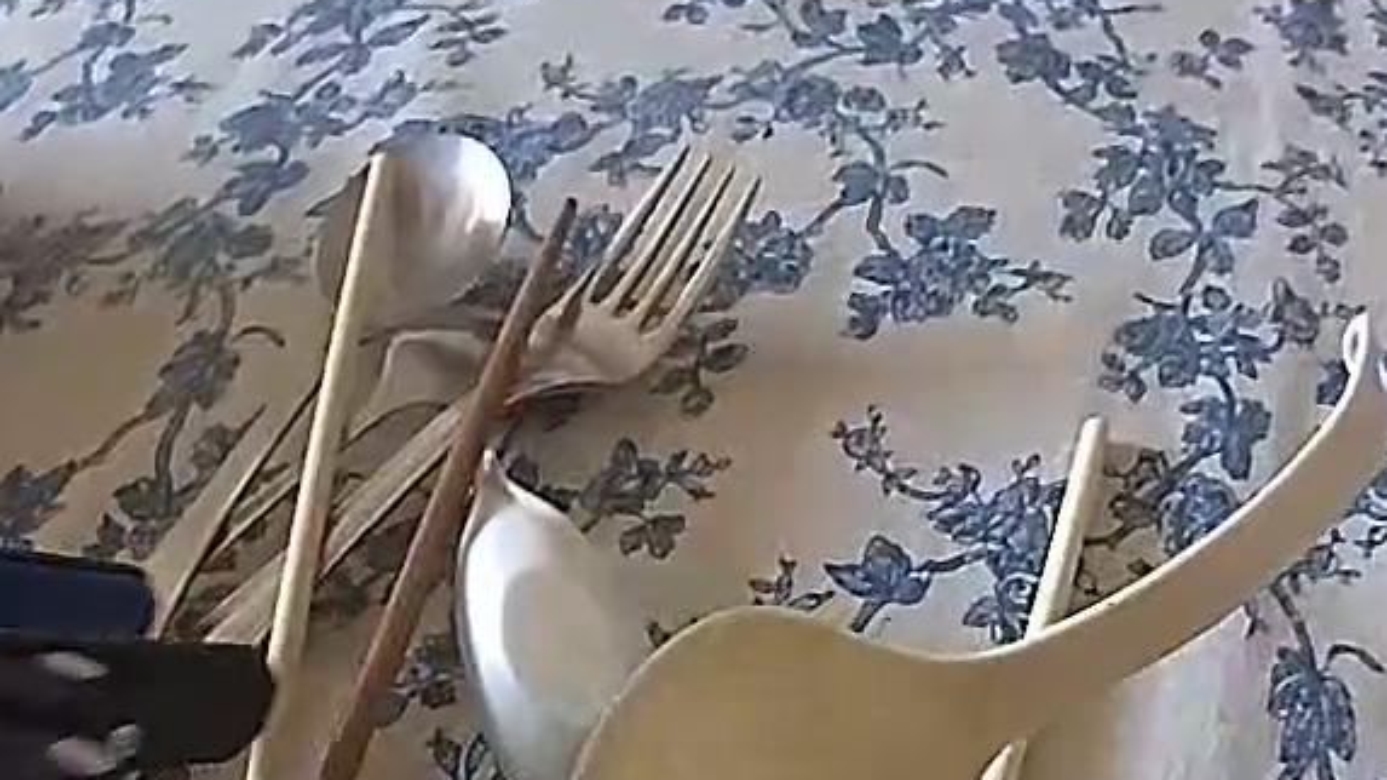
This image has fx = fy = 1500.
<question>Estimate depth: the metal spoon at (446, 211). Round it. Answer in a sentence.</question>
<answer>That's 12 inches.</answer>
